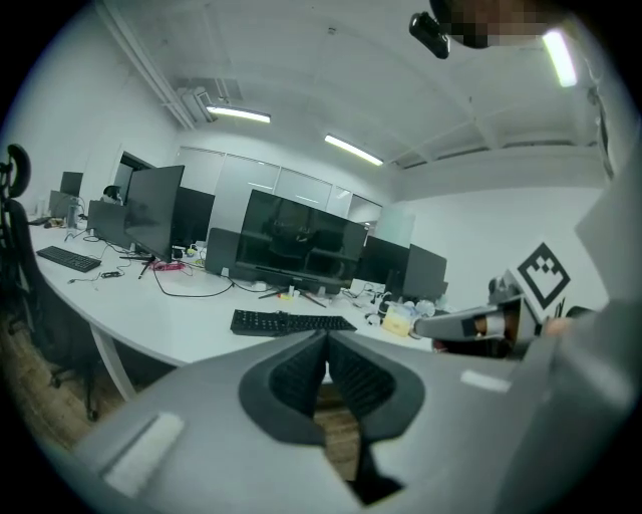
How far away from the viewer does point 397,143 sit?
8.459ft

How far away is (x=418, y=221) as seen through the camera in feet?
9.455

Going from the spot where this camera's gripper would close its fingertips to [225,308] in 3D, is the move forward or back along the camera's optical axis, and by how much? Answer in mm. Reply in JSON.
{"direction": "forward", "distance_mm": 364}

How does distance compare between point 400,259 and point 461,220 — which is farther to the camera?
point 461,220

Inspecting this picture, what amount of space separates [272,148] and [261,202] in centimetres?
302.0

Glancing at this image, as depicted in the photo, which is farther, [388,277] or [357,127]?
[357,127]

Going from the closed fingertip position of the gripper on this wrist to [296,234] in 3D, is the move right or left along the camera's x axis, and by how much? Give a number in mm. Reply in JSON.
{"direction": "left", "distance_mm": 136}

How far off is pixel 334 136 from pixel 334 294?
8.780 feet

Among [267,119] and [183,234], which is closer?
[183,234]

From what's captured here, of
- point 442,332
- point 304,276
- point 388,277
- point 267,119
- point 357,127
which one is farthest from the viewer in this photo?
point 357,127

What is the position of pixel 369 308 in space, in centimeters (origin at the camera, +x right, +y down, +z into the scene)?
(27.3, 31.2, 85.7)

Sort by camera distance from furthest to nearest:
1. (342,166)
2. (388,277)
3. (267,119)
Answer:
(342,166) → (267,119) → (388,277)

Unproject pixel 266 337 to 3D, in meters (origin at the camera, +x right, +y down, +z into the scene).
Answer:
(-0.171, 0.242, 0.404)

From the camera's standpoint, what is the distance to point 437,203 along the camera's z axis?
2.522 m

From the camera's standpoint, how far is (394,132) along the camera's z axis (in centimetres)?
230.2

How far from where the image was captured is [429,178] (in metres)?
2.791

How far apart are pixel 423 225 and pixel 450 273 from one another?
116.0 cm

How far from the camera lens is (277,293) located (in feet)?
2.364

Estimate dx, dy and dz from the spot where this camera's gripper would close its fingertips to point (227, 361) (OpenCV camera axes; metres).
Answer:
(-0.053, -0.005, -0.055)

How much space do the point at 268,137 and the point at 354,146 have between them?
1.833 metres

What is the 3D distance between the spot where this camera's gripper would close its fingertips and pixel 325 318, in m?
0.518

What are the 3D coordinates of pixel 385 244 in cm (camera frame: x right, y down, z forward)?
(52.0, -10.2, 121.8)

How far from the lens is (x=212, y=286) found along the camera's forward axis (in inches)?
23.11

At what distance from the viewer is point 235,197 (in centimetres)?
266.3

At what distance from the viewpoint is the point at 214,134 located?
7.426 ft

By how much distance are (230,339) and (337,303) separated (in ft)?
1.933

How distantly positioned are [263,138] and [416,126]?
9.945 ft
